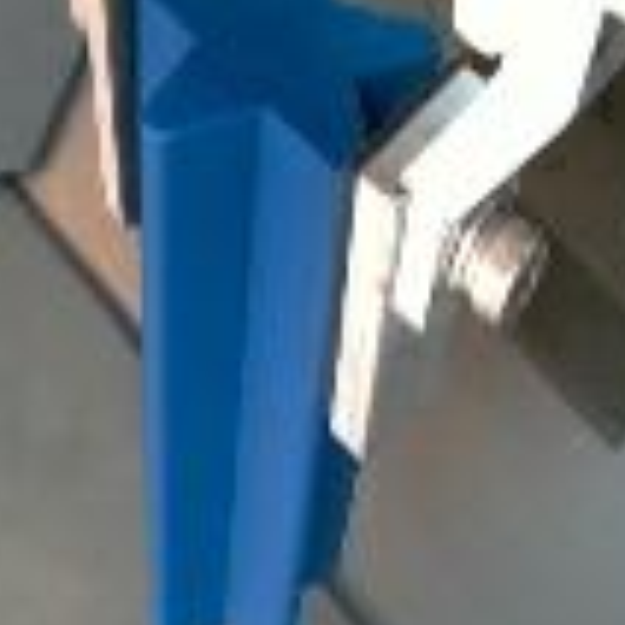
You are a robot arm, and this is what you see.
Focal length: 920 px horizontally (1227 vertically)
Give me the depth of the surface at <274, 67>. A rough figure will do. Tell me briefly.
Answer:
The depth of the surface at <274, 67> is 127 mm.
The surface at <462, 156> is how far from the camera? A rough figure will do. Use a full sentence.
Answer:
Measured from the camera, the surface at <462, 156> is 108 mm away.
Depth reading at the surface at <616, 232>? A rough figure will do. Use a full sentence.
Answer:
The distance from the camera to the surface at <616, 232> is 361 mm.
Report the depth value at the surface at <14, 486>. A rough figure will do. Use a full sentence.
Answer:
The range from the camera to the surface at <14, 486> is 403 mm.
